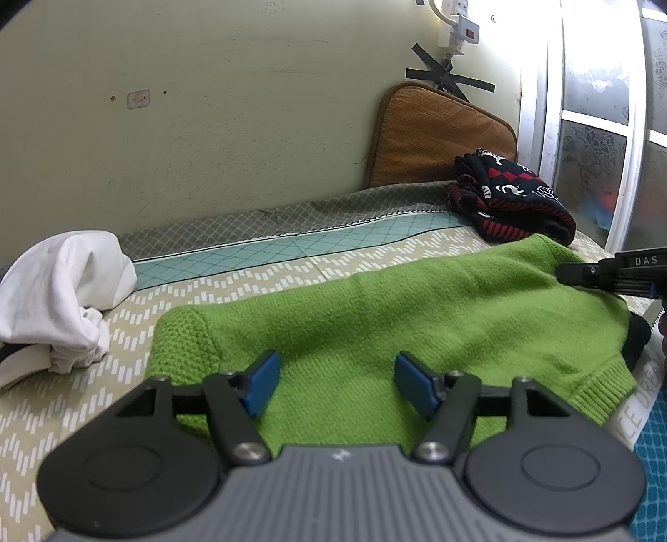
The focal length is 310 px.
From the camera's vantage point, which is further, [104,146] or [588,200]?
[588,200]

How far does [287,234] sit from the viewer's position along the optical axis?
392 mm

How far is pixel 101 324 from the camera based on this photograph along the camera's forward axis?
0.617ft

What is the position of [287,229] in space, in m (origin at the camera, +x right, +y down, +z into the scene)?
(-0.070, -0.075, 0.412)

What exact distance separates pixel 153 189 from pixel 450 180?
468 millimetres

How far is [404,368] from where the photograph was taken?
0.12 meters

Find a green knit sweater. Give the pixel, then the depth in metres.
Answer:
(387,308), 0.157 metres

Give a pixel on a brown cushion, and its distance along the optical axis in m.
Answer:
[438,133], 0.464 m

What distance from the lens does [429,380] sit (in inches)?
4.03

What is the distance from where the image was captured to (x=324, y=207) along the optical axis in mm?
454

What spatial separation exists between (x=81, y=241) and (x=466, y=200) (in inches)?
17.54

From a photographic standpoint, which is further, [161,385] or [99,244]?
[99,244]

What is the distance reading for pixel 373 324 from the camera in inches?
6.08

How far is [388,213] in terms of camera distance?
0.45 metres

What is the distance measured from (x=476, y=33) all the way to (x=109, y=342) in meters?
0.64

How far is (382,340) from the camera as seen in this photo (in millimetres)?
151

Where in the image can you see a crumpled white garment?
(62,292)

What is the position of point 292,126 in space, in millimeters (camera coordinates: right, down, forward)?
(-66, -221, 395)

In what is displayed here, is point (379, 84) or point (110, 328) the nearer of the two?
point (110, 328)

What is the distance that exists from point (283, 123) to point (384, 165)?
0.17 meters

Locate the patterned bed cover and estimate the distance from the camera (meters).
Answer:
(259, 271), 0.296 meters
